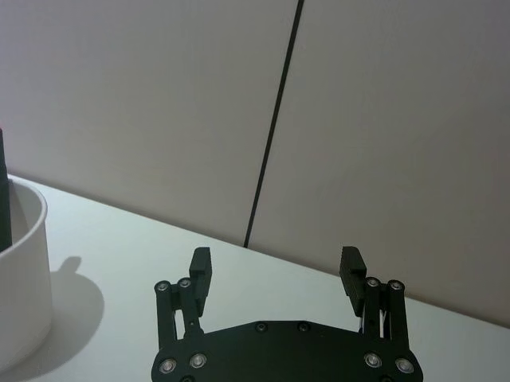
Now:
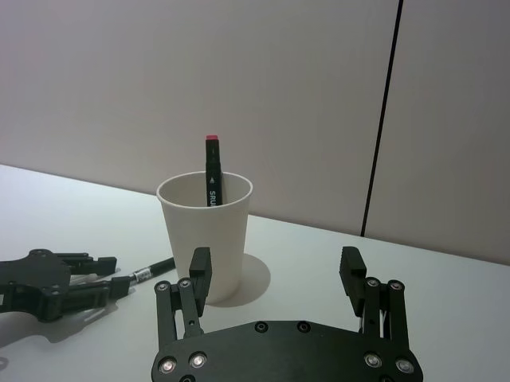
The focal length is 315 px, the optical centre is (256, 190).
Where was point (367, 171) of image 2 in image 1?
[254, 174]
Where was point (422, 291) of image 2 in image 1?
hidden
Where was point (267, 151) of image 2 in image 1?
[127, 128]
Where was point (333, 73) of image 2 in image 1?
[214, 33]
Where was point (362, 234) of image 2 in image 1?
[245, 244]
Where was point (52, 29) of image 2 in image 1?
out of view
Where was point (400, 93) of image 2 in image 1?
[302, 80]
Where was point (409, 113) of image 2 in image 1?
[312, 110]
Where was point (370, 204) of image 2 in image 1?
[255, 213]
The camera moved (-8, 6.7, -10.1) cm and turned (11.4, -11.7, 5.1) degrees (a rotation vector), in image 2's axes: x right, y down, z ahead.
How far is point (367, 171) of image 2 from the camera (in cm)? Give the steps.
Match in image 1: (254, 174)
Lens distortion: small
Corrected for the turn = (254, 174) rotated by (-11.4, 11.7, -5.1) degrees = (321, 235)
Disparity in y = 235 - 171 = 64 px
Pixels from centre = 235 - 190 = 45 px
Depth = (focal length · move down - pixels from centre · move ahead) / disparity = (315 · 6.7 - 45 · (-10.1)) / 64 = (2110.5 - (-454.5)) / 64 = 2565 / 64 = 40.1 cm
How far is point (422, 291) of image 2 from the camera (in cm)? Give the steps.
Match in image 1: hidden, so can't triangulate
Depth ≈ 32.9 cm
